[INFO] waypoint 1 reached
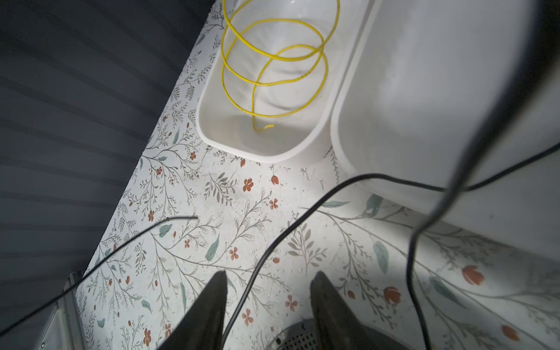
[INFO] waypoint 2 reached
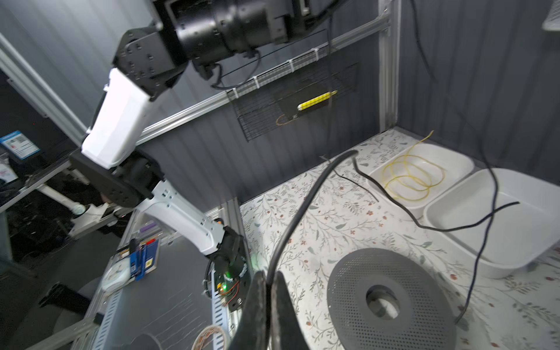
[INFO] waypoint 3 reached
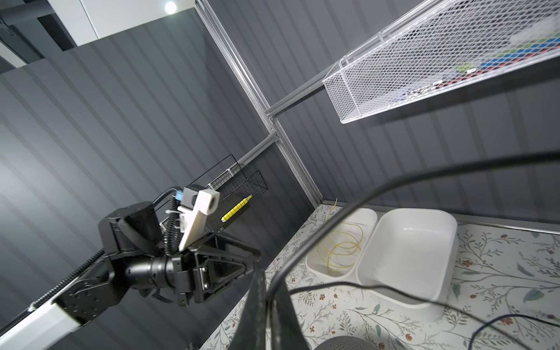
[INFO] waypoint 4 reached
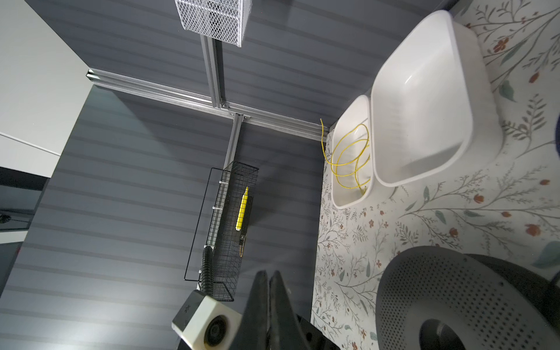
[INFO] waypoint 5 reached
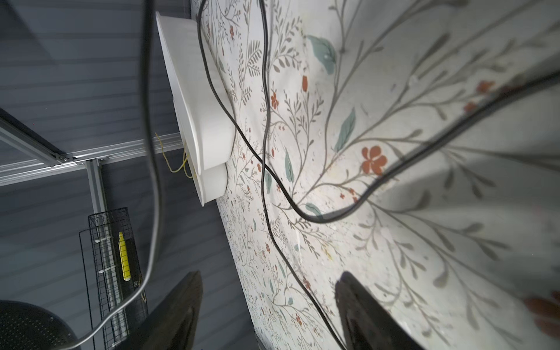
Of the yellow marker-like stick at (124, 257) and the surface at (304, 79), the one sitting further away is the yellow marker-like stick at (124, 257).
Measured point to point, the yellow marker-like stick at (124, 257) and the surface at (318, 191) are 24.1 inches apart.
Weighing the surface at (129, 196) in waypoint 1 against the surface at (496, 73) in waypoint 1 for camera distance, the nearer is the surface at (496, 73) in waypoint 1.
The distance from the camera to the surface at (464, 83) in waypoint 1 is 6.3 inches.
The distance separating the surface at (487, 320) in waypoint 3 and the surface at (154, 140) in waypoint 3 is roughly 35.5 inches.
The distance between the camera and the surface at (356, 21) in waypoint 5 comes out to 3.7 inches.
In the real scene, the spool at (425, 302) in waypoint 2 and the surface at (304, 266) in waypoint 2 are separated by 10.1 inches, point to point.
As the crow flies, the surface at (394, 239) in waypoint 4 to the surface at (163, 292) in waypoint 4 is 27.0 inches.
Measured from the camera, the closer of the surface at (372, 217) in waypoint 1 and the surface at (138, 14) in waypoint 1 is the surface at (372, 217) in waypoint 1.
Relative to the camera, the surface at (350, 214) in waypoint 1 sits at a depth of 7.2 inches.
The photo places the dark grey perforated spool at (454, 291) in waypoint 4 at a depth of 8.0 inches.
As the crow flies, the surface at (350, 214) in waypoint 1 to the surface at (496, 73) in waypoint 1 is 5.9 inches.
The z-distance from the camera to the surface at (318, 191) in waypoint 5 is 6.1 inches.
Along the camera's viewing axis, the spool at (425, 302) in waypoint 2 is 13.3 inches out.
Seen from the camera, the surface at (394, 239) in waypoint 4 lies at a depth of 14.6 inches.
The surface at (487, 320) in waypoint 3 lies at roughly 13.1 inches from the camera.
